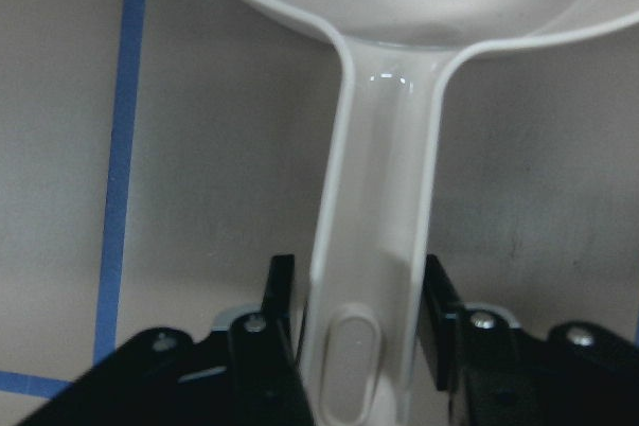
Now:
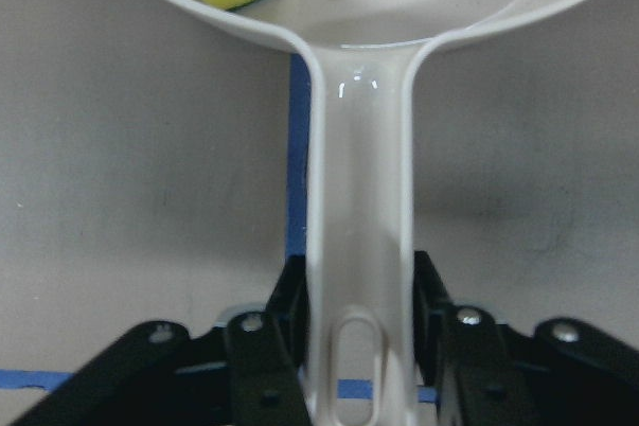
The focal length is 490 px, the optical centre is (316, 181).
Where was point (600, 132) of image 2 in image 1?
out of view
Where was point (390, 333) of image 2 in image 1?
moved
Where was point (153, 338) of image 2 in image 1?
on the gripper
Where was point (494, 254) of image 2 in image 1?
out of view
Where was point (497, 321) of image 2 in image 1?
on the gripper
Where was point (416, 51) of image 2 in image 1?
moved
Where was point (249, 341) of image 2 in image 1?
on the gripper
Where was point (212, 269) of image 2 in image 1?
hidden
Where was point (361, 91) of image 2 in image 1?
moved
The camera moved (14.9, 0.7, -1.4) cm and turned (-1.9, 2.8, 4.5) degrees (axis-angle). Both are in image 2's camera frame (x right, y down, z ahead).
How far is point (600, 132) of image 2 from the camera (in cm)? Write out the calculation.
Same point in image 1: out of view, so can't triangulate
Estimated depth: about 23.0 cm
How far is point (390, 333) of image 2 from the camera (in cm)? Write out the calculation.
Same point in image 1: it moved, so can't triangulate
Estimated depth: about 13.9 cm
